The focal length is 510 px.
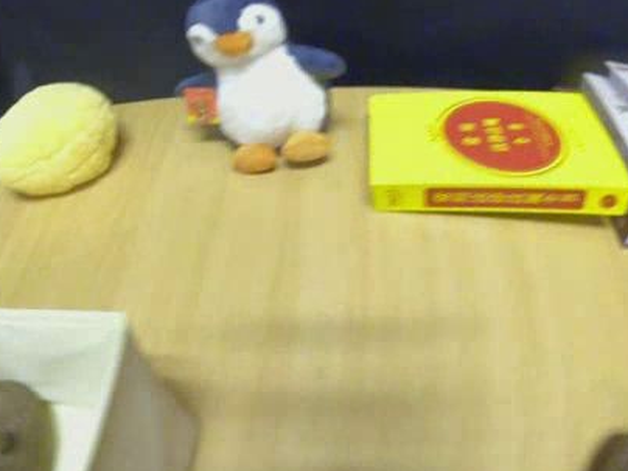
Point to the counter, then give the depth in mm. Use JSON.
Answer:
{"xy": [375, 342], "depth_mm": 402}

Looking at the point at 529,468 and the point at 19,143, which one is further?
the point at 19,143

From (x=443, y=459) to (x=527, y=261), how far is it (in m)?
0.221

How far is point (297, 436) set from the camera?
0.346 metres

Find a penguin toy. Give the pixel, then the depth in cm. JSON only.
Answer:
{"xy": [257, 87], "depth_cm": 51.2}

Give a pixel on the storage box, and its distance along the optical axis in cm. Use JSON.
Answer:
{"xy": [126, 451], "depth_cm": 21.8}

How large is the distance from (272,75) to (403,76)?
11.16 inches

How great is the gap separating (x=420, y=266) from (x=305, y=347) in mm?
136

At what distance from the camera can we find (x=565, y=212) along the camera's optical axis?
1.507ft

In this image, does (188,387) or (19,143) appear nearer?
(188,387)

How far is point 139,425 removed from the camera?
0.768 feet

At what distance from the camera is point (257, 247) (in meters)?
0.482

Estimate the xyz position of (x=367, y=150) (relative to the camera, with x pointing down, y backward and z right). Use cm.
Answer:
(-11.0, -57.2, 6.5)

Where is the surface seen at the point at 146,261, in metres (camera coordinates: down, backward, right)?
(0.029, -0.478, -0.162)

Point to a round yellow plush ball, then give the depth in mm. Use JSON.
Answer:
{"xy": [55, 139], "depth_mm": 499}

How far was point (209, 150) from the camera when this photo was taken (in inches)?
23.44

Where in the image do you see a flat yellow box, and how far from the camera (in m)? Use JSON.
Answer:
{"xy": [496, 154], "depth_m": 0.479}

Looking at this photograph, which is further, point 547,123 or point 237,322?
point 547,123

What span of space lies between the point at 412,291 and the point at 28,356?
0.311 m

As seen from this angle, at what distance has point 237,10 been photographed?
45.8 centimetres

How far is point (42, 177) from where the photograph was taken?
51.1cm

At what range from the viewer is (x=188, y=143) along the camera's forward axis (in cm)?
60.8
